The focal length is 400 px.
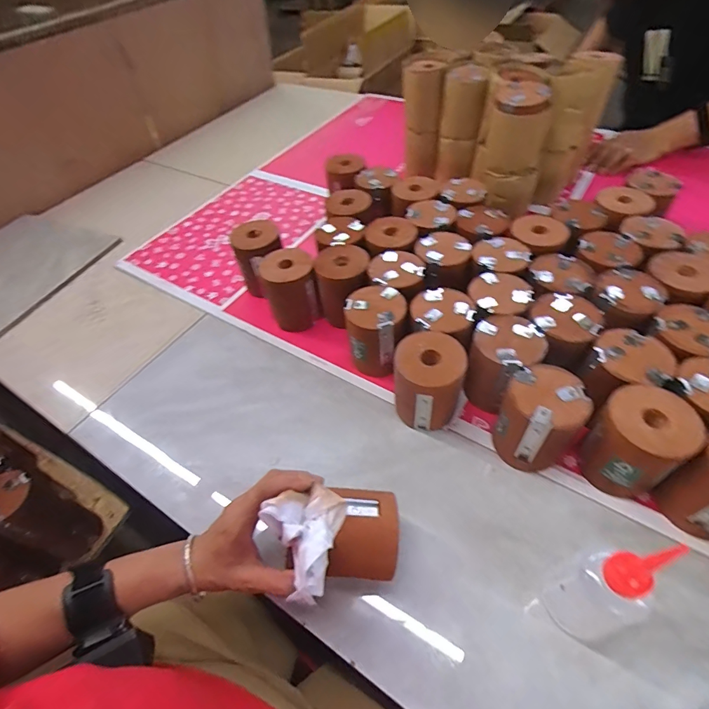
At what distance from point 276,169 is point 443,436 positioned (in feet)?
2.90

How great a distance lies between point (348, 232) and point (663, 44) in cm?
95.0

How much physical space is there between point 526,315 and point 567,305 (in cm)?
5.1

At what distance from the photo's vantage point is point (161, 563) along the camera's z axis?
14.19 inches

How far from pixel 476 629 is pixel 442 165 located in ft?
2.71

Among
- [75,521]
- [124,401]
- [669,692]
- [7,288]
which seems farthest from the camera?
[7,288]

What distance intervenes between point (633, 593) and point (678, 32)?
120.4cm

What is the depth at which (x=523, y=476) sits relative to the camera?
17.97 inches

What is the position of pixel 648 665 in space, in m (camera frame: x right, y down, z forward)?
(0.256, 0.270, 0.348)

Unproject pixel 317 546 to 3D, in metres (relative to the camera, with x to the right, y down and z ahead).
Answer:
(-0.028, 0.145, 0.302)

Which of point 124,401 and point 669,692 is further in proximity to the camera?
point 124,401

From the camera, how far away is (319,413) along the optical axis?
0.54 meters

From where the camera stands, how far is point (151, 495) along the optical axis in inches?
19.43

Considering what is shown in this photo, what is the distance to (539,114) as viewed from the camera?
612 millimetres

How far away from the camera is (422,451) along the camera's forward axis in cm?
49.1

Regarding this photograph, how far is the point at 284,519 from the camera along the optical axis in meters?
0.31

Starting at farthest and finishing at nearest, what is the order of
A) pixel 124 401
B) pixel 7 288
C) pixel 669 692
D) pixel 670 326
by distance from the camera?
pixel 7 288 → pixel 124 401 → pixel 670 326 → pixel 669 692

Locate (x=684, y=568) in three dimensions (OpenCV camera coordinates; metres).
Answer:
(0.320, 0.208, 0.389)

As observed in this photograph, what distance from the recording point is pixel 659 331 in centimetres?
45.4

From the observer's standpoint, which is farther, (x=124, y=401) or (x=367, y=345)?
(x=124, y=401)

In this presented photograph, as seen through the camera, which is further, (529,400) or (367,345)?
(367,345)

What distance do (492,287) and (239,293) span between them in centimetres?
42.7

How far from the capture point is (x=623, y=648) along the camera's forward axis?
14.07 inches
